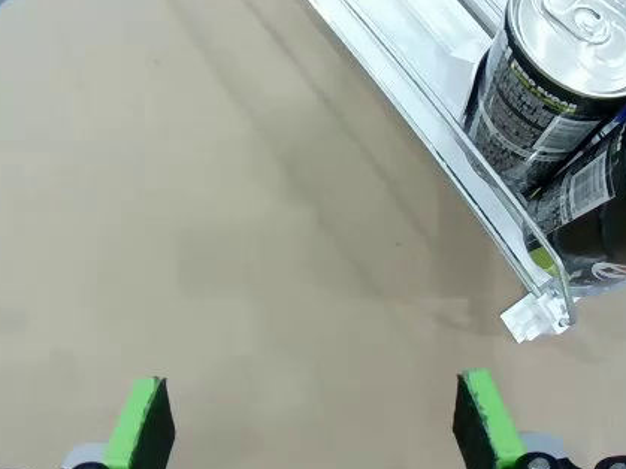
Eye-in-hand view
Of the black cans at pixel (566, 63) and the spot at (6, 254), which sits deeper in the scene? The spot at (6, 254).
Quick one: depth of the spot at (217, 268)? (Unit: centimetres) Roughly 27.0 cm.
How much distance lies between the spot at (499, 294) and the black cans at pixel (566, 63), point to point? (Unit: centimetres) Roughly 13.9 cm.
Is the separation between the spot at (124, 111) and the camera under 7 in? No.
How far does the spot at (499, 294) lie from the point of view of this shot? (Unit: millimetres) Roughly 252 mm.
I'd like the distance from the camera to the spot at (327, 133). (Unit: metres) Roughly 0.274 m.
